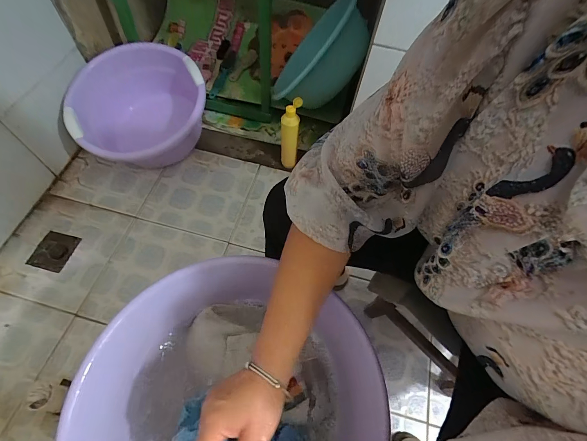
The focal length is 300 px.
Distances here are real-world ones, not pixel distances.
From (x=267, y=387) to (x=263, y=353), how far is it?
0.034 meters

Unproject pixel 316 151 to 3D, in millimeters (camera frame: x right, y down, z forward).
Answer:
(30, -91, 400)

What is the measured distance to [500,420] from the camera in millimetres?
282

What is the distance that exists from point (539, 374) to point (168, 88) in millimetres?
1126

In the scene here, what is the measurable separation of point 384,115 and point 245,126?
0.888 meters

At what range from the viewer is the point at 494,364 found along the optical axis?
11.28 inches

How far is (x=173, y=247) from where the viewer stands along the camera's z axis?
87.0 cm

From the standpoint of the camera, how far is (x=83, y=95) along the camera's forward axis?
99.0cm

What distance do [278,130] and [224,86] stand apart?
25.9cm

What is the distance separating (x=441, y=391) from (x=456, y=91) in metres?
0.759

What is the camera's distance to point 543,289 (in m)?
0.228

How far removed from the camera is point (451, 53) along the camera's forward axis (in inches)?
7.92

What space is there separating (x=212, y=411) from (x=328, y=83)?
0.889 metres

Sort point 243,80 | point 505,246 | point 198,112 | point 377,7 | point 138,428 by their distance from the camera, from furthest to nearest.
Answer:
point 243,80
point 198,112
point 377,7
point 138,428
point 505,246

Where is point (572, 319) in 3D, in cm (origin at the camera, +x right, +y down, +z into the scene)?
(17.3, 6.1, 18.7)

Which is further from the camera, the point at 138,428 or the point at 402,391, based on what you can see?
the point at 402,391

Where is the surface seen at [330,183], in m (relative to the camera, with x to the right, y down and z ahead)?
(0.039, -0.040, 0.324)

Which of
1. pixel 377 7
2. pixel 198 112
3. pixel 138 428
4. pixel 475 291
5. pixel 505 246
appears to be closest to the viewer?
pixel 505 246

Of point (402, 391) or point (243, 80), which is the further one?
point (243, 80)

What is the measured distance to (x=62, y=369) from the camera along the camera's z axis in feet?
2.307

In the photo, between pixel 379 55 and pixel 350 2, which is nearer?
pixel 379 55

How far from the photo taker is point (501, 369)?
0.909 ft

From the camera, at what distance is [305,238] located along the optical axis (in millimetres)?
337
